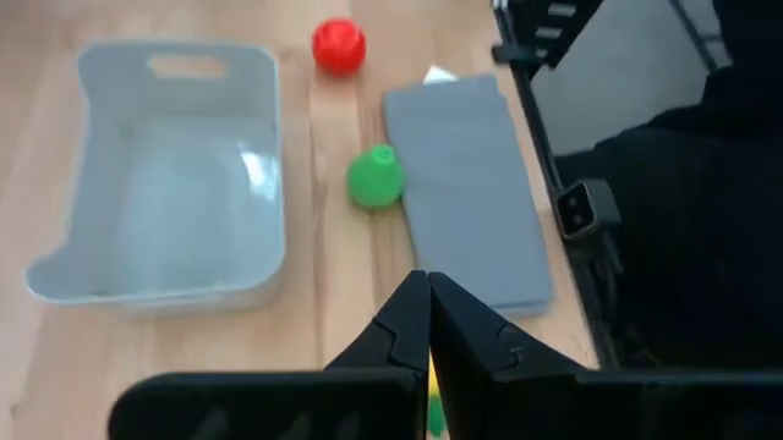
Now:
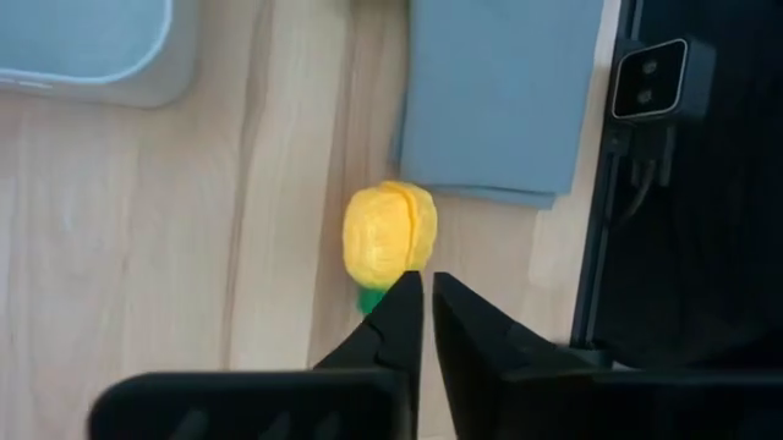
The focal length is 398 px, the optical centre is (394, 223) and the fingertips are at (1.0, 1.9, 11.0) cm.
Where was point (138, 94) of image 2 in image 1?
[259, 296]
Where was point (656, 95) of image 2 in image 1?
[584, 216]
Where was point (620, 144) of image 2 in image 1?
[583, 255]
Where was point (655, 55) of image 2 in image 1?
[572, 194]
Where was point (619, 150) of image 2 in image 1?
[584, 259]
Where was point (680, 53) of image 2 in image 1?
[583, 188]
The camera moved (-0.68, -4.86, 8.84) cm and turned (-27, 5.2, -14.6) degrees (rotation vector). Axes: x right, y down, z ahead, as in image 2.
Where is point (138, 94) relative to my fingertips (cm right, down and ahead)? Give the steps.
Match in image 1: (259, 296)
Lens distortion: small
Corrected for the turn = (259, 296) rotated by (27, -5.2, 14.6) degrees = (219, 60)
Parallax in x = 219 - 138 = 81 px
Pixels from centre = 219 - 394 = -175 px
Depth = (focal length * move right - pixels from centre * move ahead) / parallax = (398 * (-0.68) - (-175) * 8.84) / 81 = (-270.64 - (-1547)) / 81 = 1276.36 / 81 = 15.8 cm
Right of the camera ~ -10.3 cm
Down from the camera ~ -5.2 cm
Offset = (right, down, depth) - fingertips = (-10.3, -5.2, 15.8) - (1.0, 1.9, 11.0) = (-11.3, -7.1, 4.8) cm
Between the fingers? no
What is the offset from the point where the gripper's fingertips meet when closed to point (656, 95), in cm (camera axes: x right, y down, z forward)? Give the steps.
Match in image 1: (584, 216)
Lens distortion: small
Corrected for the turn = (584, 216) rotated by (27, -5.2, 14.6) degrees = (577, 68)
Parallax in x = 577 - 656 = -79 px
Pixels from centre = 577 - 394 = 183 px
Depth = (focal length * move right - pixels from centre * move ahead) / parallax = (398 * (-0.68) - 183 * 8.84) / (-79) = (-270.64 - 1617.72) / (-79) = -1888.36 / (-79) = 23.9 cm
Right of the camera ~ 15.9 cm
Down from the camera ~ -7.8 cm
Offset = (right, down, depth) - fingertips = (15.9, -7.8, 23.9) - (1.0, 1.9, 11.0) = (14.9, -9.7, 12.9) cm
Between the fingers? no
